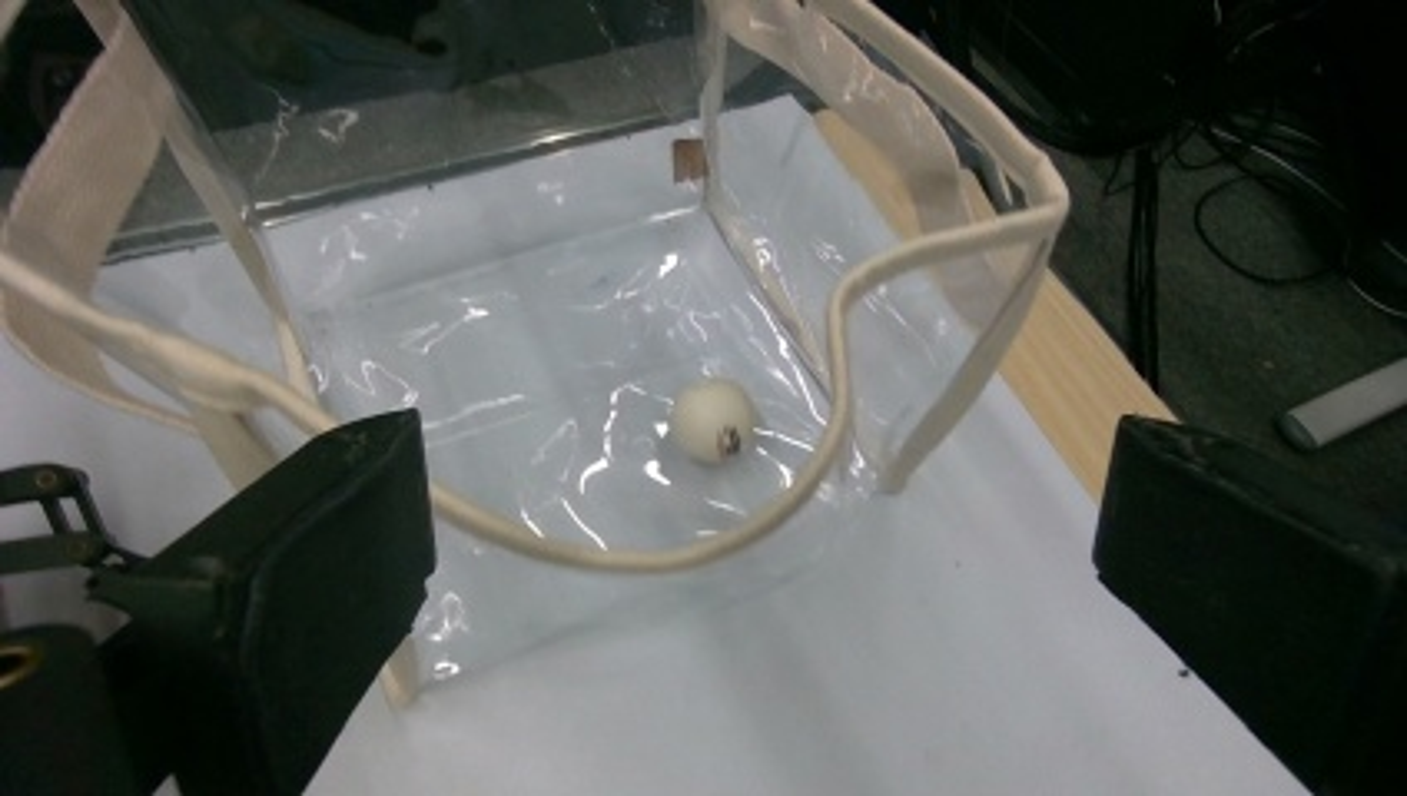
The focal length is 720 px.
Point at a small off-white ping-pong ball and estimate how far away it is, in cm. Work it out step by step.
Pixel: (711, 416)
Endpoints: (683, 451), (742, 392)
Span in pixels = sqrt((742 - 683)**2 + (451 - 392)**2) = 83 px
Actual span ~ 4.0 cm
Distance from the camera = focal length * actual span / span in pixels = 720 * 4.0 / 83 = 34.7 cm
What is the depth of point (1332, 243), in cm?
134.9
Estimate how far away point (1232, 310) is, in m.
1.27
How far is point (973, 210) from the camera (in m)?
0.21
